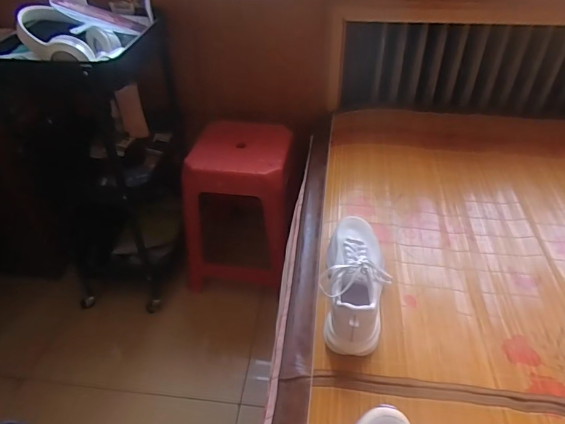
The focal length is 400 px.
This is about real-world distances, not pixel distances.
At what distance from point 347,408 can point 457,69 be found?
121.0 centimetres

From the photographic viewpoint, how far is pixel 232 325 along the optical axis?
1514 millimetres

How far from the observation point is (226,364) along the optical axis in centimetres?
150.7

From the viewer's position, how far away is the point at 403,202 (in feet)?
3.005

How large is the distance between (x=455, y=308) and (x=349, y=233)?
22.6 cm

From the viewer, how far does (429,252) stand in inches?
31.81

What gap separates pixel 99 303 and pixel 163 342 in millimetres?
257

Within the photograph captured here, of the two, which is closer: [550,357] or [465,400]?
[465,400]

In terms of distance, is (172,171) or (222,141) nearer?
(222,141)

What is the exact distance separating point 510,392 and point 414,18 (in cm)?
111.2

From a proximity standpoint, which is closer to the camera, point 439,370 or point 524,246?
point 439,370

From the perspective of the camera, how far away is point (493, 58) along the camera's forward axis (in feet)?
4.359

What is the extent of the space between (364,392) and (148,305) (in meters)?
0.963

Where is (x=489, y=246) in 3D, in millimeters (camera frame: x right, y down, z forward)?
(428, 70, 828)

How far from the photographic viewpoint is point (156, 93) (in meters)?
1.379

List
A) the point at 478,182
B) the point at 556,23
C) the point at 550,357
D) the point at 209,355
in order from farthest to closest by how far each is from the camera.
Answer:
the point at 209,355 → the point at 556,23 → the point at 478,182 → the point at 550,357

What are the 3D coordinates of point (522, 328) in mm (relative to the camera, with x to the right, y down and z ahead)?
(404, 196, 672)

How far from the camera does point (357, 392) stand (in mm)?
576

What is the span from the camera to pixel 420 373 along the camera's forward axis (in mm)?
604

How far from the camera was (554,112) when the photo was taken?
1.401m

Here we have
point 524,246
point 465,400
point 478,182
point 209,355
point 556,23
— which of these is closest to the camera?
point 465,400

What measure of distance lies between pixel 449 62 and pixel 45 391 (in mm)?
1659

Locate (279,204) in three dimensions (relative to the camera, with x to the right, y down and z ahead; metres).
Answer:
(-0.009, -0.021, 1.119)
